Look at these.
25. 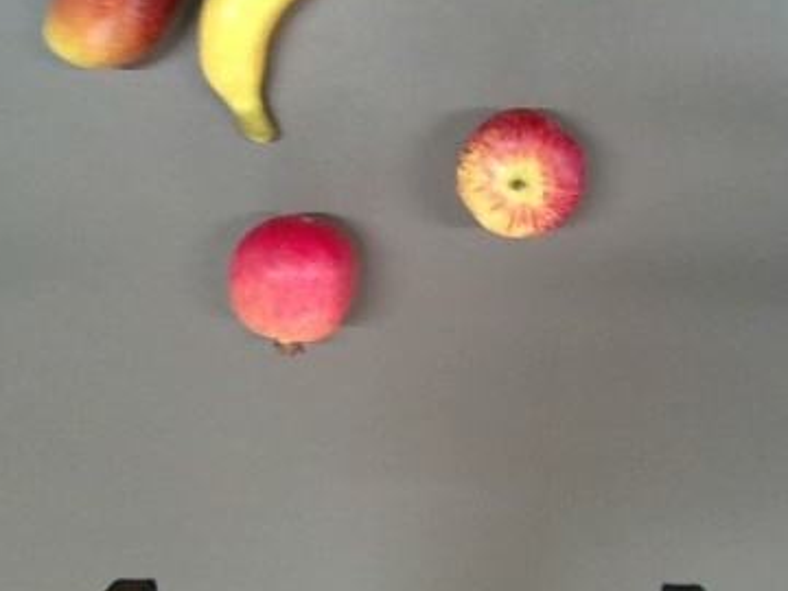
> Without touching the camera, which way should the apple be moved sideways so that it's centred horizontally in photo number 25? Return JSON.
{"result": "left"}
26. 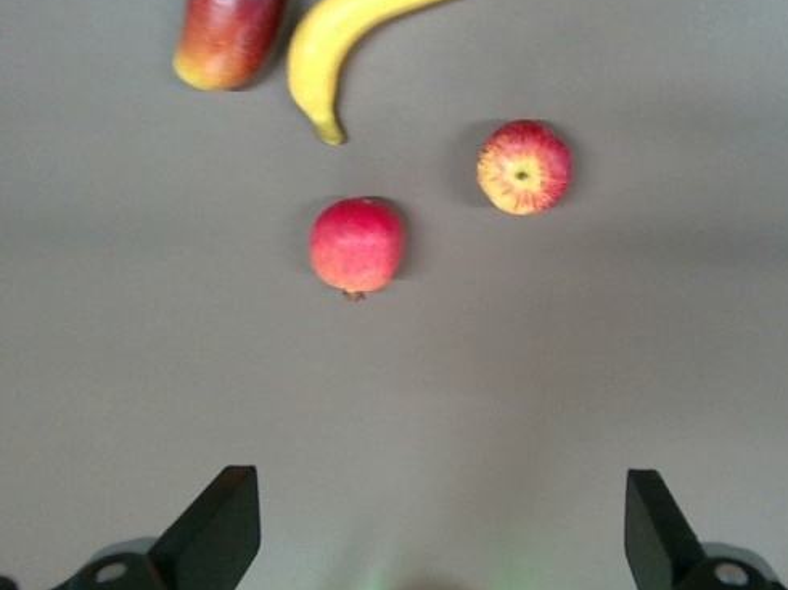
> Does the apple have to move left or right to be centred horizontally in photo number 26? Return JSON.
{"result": "left"}
